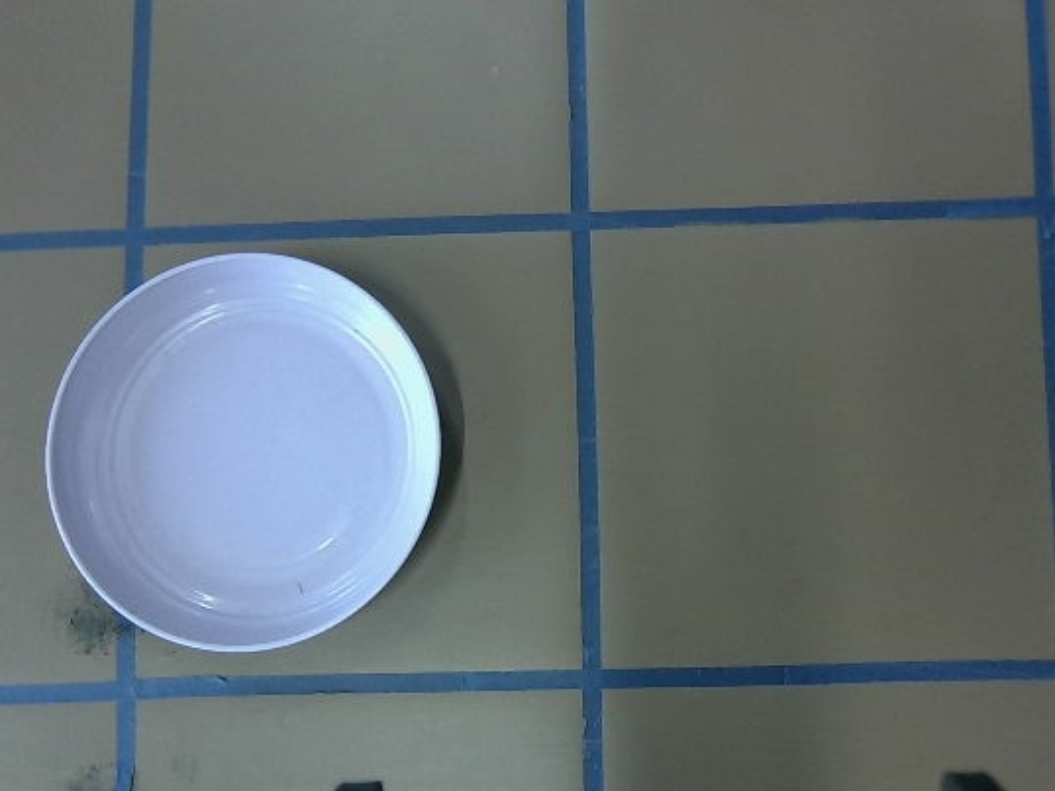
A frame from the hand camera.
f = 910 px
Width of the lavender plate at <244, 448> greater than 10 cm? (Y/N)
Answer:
Y
